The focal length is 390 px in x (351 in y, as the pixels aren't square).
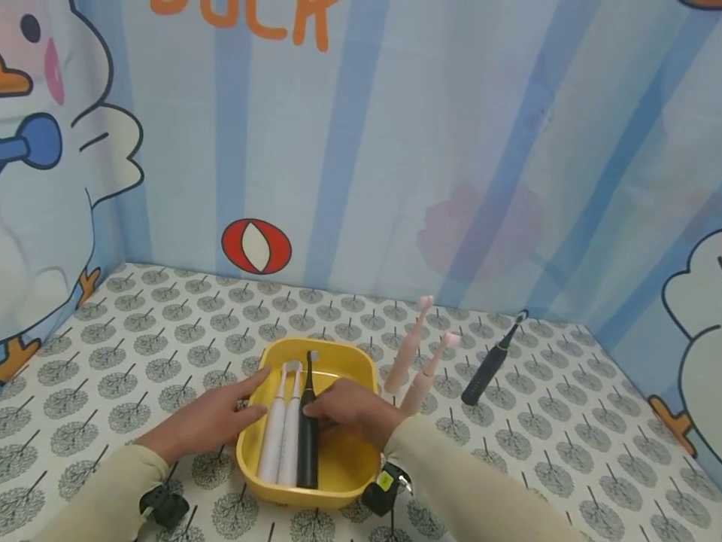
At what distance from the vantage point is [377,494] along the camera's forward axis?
398 mm

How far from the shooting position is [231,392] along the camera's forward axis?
1.452 feet

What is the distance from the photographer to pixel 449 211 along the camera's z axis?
0.72m

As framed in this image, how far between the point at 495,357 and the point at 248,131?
1.791ft

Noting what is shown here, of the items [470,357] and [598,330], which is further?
[598,330]

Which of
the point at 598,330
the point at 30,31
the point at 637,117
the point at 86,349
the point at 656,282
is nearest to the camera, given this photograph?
the point at 30,31

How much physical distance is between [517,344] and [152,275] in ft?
2.40

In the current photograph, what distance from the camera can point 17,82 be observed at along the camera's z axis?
39.4cm

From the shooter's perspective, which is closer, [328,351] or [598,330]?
[328,351]

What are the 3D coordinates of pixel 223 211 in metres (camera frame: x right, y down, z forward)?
(-0.258, -0.123, 0.710)

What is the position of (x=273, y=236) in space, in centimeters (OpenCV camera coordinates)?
(-17.1, -7.5, 74.6)

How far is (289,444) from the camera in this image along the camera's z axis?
485mm

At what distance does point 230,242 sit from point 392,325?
366mm

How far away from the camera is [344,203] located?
701 millimetres

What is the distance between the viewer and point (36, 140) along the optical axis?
1.439ft

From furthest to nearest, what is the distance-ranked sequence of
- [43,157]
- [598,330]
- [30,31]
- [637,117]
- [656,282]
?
[598,330], [656,282], [637,117], [43,157], [30,31]

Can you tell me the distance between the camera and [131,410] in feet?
1.60

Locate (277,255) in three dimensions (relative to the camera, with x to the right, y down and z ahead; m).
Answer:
(-0.169, -0.035, 0.769)

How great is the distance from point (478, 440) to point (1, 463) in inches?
23.54

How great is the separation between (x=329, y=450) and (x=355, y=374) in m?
0.13

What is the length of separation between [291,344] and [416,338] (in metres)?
0.18

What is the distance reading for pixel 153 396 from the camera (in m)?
0.52

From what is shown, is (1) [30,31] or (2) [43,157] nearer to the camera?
(1) [30,31]
